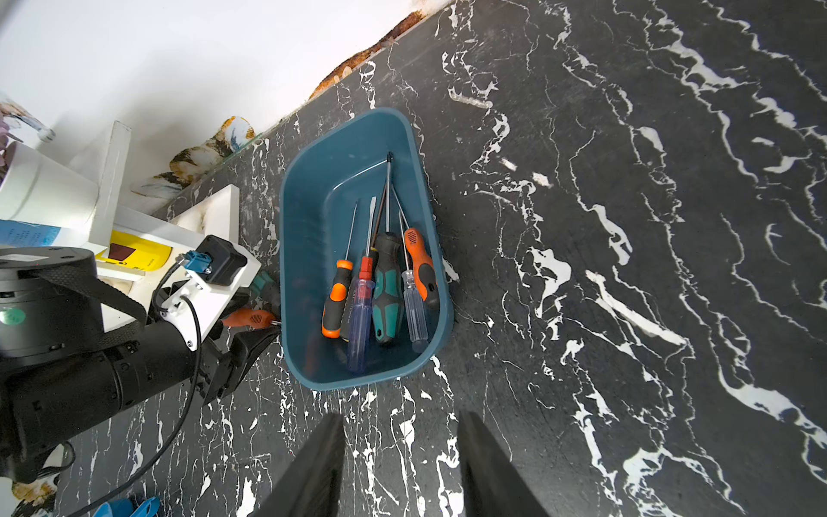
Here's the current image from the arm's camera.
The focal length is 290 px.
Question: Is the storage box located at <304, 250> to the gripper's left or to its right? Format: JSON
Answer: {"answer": "left"}

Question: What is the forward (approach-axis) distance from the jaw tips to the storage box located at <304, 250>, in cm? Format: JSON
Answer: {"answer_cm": 24.6}

